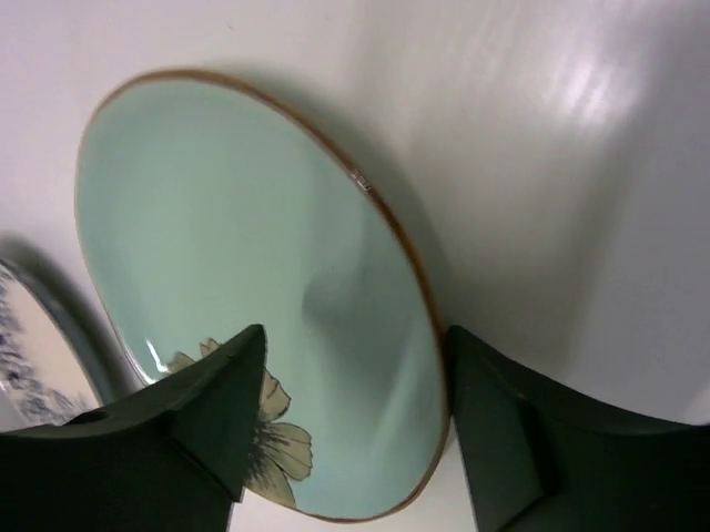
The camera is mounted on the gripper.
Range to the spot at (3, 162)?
~282 mm
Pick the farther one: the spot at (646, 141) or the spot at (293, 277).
The spot at (293, 277)
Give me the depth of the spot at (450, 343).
~140 mm
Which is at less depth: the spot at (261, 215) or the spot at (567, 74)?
The spot at (567, 74)
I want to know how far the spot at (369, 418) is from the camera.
~174 mm
